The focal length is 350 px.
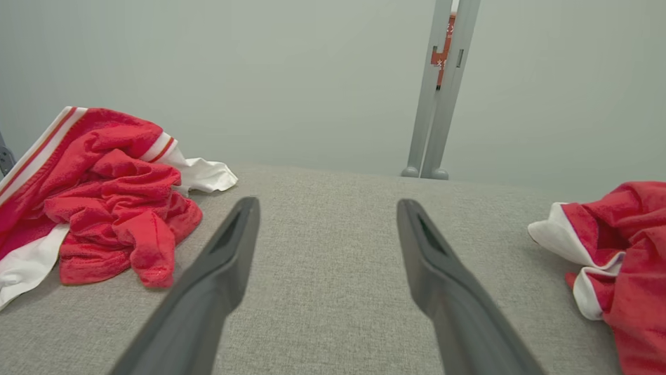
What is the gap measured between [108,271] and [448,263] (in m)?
0.284

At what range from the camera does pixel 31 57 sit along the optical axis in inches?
26.92

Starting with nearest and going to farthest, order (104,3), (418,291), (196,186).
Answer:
(418,291) < (196,186) < (104,3)

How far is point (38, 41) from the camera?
2.197 ft

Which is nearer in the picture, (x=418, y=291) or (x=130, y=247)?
(x=418, y=291)

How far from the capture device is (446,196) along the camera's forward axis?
0.418 metres

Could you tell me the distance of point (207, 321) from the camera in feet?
0.224

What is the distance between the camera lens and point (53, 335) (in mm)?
223

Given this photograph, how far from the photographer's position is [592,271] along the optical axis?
0.857 feet

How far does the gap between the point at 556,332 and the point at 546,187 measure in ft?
2.178

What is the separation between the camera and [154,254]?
25.5cm

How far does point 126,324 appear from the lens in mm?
232

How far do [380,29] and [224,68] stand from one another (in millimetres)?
323

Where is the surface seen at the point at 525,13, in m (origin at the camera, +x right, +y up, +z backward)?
(0.358, 0.325, -0.649)

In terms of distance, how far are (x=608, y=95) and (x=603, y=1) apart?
7.31 inches

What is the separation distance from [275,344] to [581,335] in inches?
8.51

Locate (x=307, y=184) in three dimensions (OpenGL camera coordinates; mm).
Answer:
(-33, 4, -429)

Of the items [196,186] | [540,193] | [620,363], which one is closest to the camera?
[620,363]

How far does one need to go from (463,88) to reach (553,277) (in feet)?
1.690

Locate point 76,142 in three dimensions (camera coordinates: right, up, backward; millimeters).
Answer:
(-228, 40, -290)

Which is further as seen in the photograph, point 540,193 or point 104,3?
point 104,3

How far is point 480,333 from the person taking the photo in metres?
0.065

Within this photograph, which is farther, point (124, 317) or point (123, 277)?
point (123, 277)
